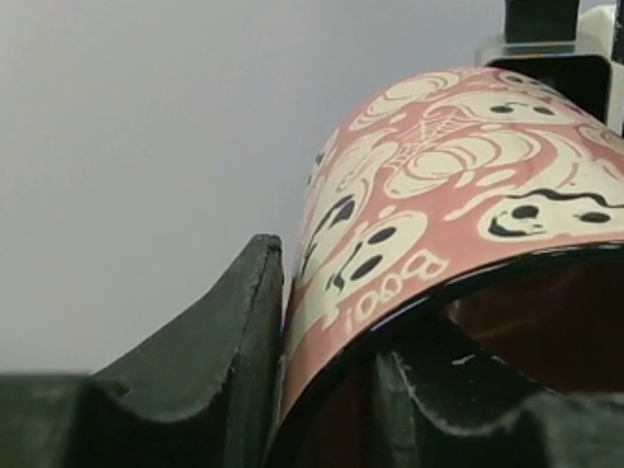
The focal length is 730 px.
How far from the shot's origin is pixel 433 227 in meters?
0.098

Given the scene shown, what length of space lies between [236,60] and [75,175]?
0.528 feet

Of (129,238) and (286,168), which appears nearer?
(129,238)

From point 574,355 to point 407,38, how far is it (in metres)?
0.549

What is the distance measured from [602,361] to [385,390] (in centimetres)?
7.9

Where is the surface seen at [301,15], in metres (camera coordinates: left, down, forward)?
(0.009, -0.188, 0.610)

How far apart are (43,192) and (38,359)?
0.138 meters

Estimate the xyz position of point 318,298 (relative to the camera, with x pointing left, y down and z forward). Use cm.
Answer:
(-0.1, 0.9, 10.7)

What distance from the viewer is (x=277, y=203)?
647mm

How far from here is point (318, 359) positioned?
93mm

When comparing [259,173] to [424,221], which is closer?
[424,221]

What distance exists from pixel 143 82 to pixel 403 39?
0.240 meters

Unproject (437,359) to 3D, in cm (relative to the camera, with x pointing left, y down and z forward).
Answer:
(-1.5, 1.4, 8.6)

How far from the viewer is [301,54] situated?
0.619 metres

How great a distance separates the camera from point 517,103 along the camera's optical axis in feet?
0.460

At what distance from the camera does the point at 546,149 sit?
0.112 metres

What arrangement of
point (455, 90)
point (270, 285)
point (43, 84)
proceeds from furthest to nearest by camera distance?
point (43, 84) → point (455, 90) → point (270, 285)

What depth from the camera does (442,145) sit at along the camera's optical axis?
0.406ft

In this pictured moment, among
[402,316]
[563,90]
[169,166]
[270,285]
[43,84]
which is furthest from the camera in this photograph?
[169,166]

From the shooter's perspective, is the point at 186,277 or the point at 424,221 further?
the point at 186,277

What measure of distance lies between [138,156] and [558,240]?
21.04 inches

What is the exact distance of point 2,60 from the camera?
53.3cm

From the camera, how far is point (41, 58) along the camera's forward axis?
542 mm
